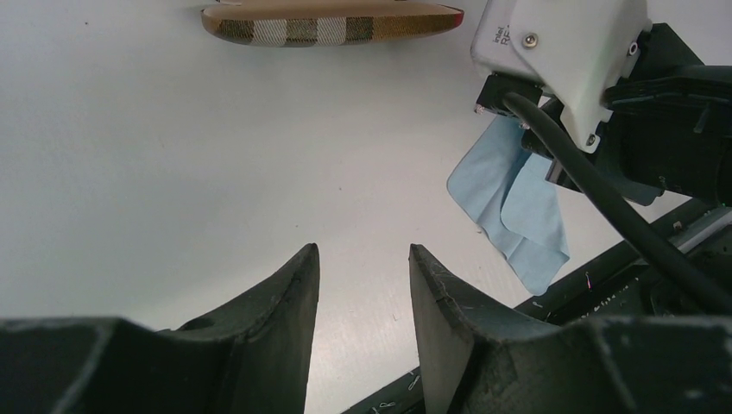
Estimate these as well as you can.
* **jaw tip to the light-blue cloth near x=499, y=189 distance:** 19.0 cm
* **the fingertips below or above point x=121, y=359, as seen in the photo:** above
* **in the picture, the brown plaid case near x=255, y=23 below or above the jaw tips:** above
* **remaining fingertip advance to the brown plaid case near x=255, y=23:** 9.9 cm
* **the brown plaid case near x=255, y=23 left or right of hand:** left
